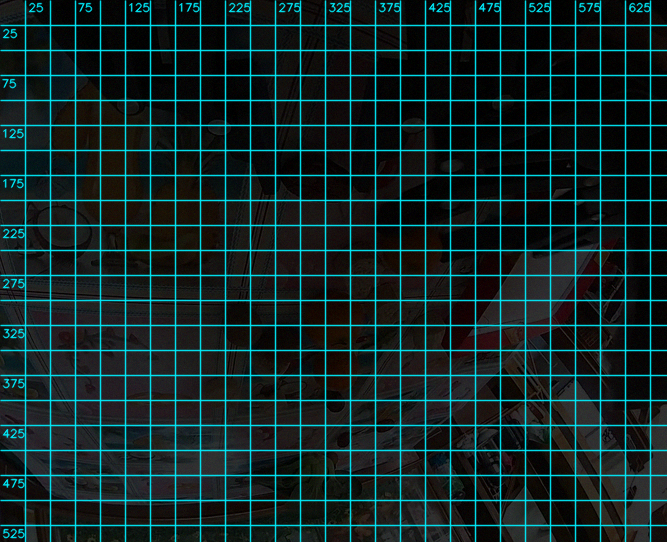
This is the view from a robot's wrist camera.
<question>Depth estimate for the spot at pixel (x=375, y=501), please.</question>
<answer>1.116m.</answer>
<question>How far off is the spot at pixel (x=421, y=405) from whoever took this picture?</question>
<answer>0.433m.</answer>
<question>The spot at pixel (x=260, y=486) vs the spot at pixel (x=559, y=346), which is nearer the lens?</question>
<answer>The spot at pixel (x=260, y=486).</answer>
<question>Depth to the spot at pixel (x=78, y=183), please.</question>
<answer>0.091m.</answer>
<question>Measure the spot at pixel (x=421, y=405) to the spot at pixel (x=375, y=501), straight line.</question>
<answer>1.100m.</answer>
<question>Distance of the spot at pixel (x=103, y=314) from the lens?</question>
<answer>0.135m.</answer>
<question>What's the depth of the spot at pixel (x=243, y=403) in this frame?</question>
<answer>0.238m.</answer>
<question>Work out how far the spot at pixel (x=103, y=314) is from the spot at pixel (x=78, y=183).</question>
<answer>0.078m.</answer>
